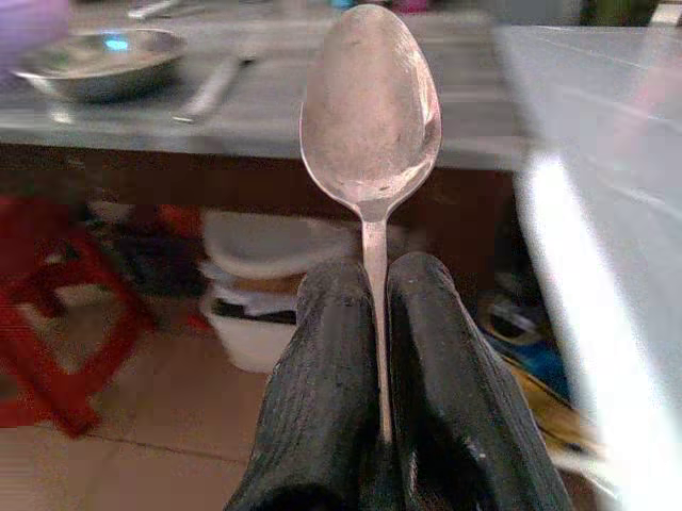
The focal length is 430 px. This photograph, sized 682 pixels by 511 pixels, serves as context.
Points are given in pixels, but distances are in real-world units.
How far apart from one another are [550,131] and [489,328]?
48.7cm

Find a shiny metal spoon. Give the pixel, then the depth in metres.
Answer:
(370, 106), 0.124 metres

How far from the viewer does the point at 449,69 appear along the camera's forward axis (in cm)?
39.8

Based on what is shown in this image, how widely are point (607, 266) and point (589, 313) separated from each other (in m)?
0.023

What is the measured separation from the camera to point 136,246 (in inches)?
40.30

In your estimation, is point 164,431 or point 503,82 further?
point 164,431

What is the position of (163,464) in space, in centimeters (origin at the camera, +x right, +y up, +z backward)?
(-34.4, -42.0, -82.7)

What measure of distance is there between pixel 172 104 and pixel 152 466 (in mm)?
753

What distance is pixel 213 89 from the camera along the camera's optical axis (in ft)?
1.195

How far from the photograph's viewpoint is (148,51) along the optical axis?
41.3 centimetres

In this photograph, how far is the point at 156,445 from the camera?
854mm

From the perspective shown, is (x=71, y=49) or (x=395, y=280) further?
(x=71, y=49)

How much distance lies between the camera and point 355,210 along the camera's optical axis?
123mm

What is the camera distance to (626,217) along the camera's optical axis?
0.212 meters

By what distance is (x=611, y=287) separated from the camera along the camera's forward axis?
175 mm

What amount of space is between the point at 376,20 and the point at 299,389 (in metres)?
0.108

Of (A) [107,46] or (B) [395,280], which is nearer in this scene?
(B) [395,280]

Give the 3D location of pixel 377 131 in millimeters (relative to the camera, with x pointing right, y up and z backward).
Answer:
(11, 34, -123)
